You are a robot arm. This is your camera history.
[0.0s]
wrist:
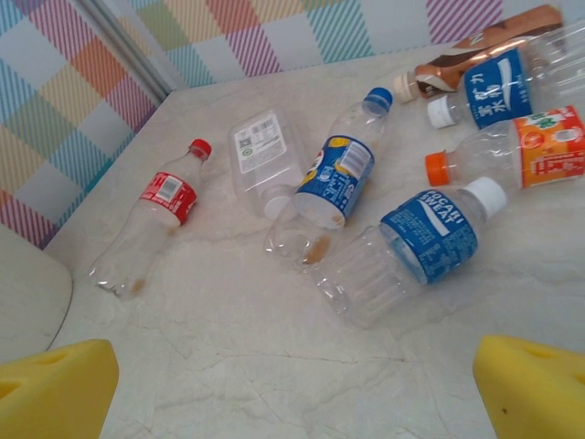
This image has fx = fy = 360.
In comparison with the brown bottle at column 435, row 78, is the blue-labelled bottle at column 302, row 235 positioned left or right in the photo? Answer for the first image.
left
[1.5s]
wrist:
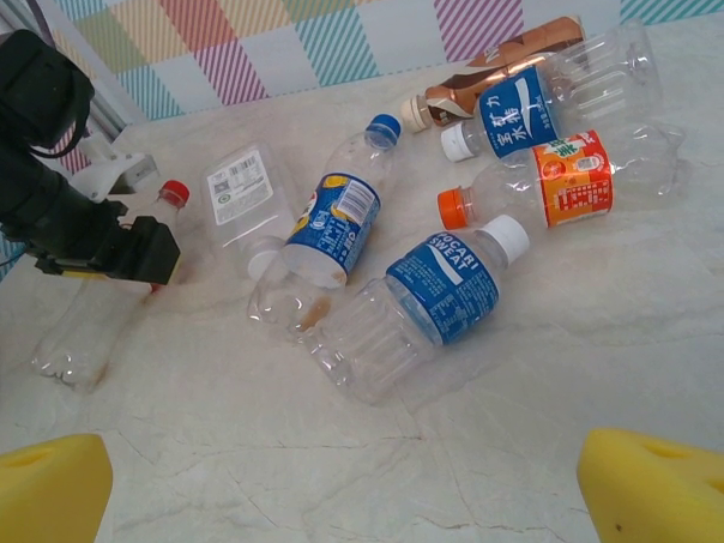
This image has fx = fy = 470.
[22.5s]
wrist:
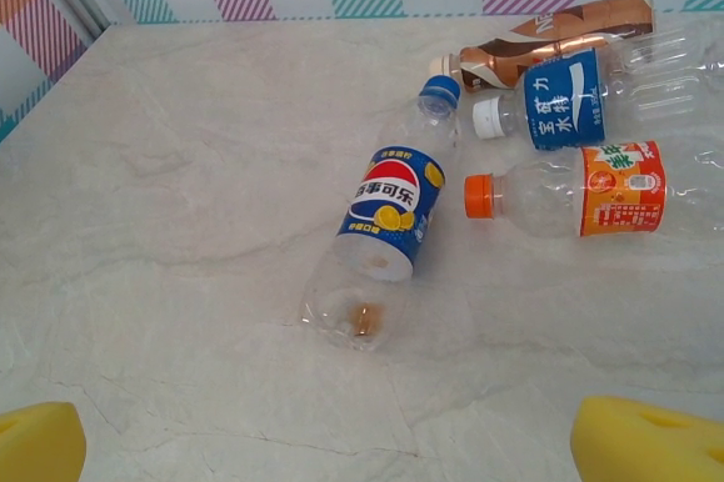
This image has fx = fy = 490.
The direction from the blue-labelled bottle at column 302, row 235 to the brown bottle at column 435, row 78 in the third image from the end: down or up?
up
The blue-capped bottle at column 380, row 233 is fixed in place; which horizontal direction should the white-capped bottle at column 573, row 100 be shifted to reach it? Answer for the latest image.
left
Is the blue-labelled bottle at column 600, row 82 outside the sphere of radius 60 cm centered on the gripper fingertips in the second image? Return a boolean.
false
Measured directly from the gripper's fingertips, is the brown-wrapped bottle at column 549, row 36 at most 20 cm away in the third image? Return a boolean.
false
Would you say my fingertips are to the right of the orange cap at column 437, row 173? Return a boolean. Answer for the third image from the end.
false
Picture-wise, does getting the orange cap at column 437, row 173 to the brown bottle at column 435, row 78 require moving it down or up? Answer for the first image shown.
up
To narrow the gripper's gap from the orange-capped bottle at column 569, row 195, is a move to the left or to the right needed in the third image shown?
right
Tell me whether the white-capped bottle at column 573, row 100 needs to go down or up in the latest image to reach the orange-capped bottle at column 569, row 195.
down
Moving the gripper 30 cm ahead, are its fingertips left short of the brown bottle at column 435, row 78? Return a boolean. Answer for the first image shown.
true
